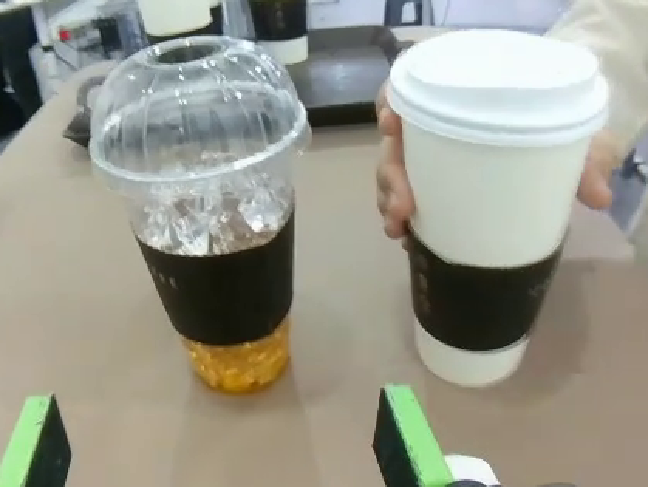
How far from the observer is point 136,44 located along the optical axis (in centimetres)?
235.5

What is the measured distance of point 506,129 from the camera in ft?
0.61

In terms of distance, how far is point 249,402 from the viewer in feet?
0.95

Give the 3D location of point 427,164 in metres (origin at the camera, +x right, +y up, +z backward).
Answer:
(0.042, 0.031, -0.221)

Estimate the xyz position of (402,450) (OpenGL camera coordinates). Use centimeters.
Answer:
(1.7, -4.3, -10.9)

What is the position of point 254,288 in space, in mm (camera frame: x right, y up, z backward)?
(-30, -20, -241)

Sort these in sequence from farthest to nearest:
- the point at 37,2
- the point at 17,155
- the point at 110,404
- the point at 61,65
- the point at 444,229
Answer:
1. the point at 61,65
2. the point at 37,2
3. the point at 17,155
4. the point at 110,404
5. the point at 444,229

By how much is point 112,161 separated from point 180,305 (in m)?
0.08

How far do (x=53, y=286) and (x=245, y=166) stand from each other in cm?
25.6

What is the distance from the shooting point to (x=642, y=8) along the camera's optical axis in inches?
12.45

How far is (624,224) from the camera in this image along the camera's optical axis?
183.3 cm

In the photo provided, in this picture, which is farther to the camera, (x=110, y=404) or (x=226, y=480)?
(x=110, y=404)

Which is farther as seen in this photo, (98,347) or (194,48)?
(98,347)

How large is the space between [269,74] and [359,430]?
0.18 meters

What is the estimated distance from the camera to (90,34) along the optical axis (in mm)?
2626

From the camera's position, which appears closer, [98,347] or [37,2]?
[98,347]

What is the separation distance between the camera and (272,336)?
0.894ft

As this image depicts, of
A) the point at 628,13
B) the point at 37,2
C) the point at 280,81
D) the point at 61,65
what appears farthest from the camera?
the point at 61,65

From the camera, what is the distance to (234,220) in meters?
0.22

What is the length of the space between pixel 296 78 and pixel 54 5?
6.233 ft

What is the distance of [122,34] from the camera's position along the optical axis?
2266mm

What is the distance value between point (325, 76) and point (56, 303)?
0.44m

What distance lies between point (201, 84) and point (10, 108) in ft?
11.12
